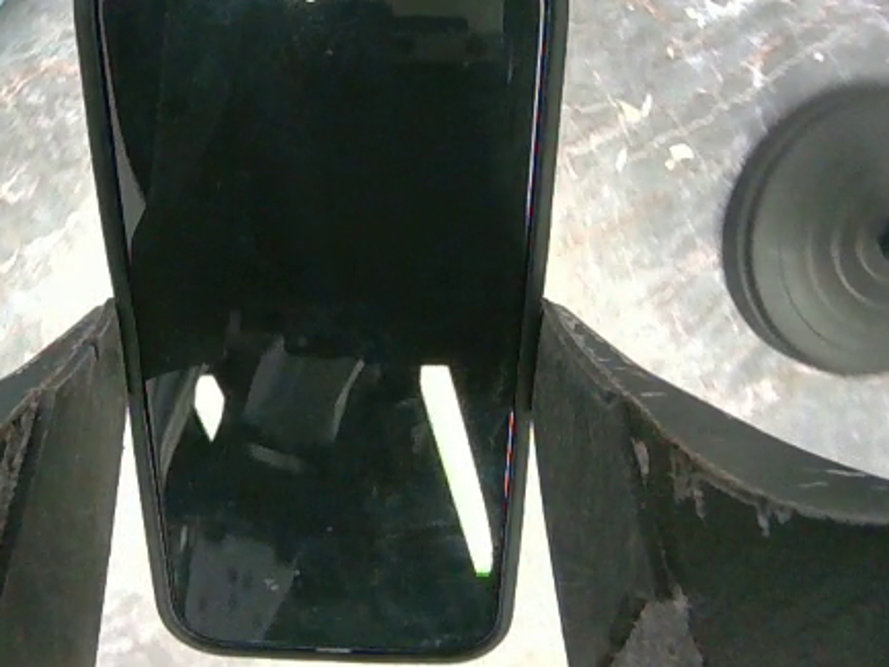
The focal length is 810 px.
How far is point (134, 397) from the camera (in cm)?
14.7
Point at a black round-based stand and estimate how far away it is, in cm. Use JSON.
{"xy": [859, 222], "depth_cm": 29.3}
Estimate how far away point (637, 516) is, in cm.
9.4
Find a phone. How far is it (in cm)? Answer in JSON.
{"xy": [325, 85], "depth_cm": 12.7}
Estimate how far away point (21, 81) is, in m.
0.28
